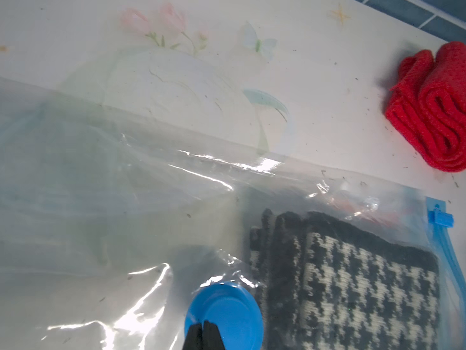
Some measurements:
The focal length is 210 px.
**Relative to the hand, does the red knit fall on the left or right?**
I'd say right.

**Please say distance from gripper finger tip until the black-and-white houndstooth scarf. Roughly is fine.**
It measures 0.14 m.

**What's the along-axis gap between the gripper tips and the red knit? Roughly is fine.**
Still 0.19 m.

